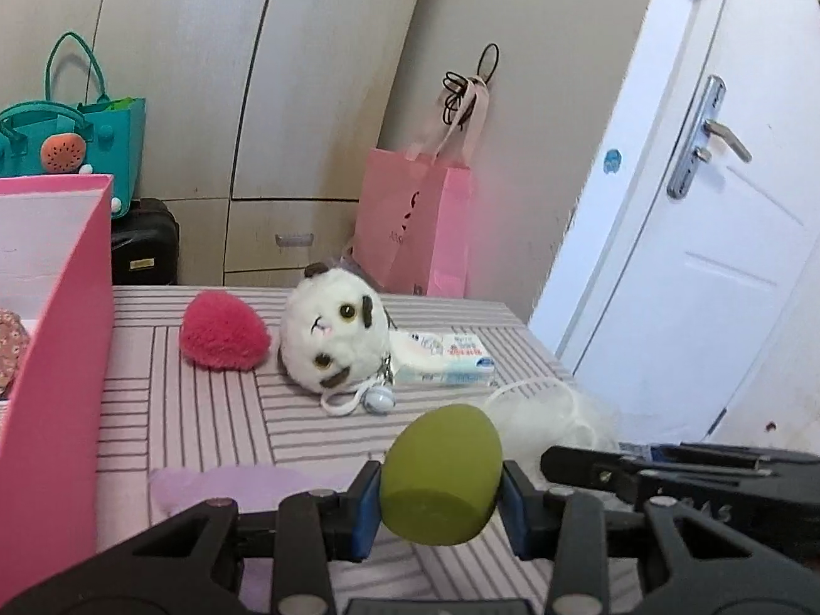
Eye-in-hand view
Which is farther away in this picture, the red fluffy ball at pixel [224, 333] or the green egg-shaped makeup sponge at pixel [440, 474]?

My answer is the red fluffy ball.

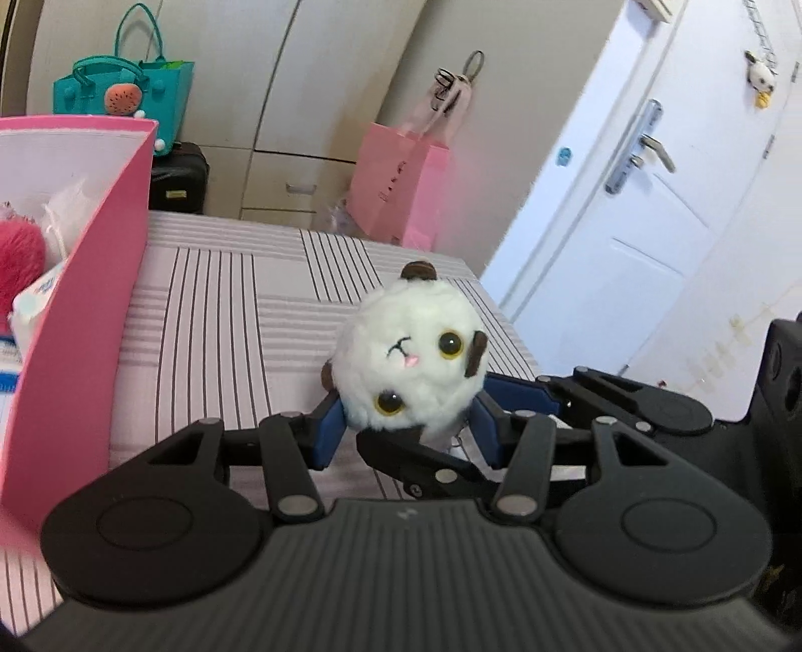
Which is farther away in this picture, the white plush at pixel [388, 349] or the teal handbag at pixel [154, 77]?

My answer is the teal handbag.

